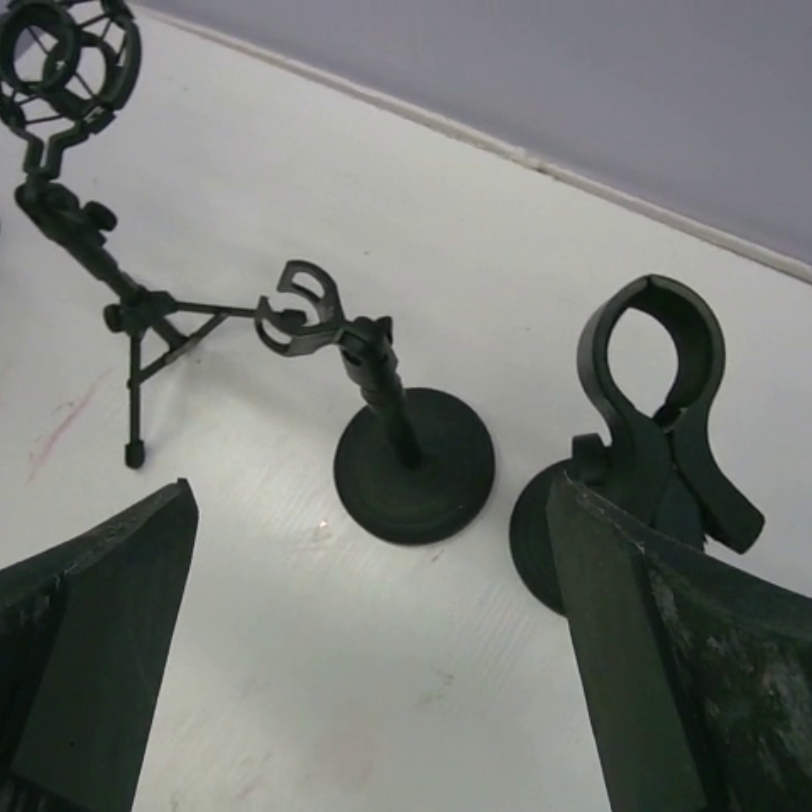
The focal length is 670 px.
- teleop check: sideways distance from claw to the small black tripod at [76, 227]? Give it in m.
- 0.19 m to the left
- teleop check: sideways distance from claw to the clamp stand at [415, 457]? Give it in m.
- 0.02 m to the right
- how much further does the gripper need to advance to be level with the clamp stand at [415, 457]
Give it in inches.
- 7 in
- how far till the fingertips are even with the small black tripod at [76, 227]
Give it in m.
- 0.26 m
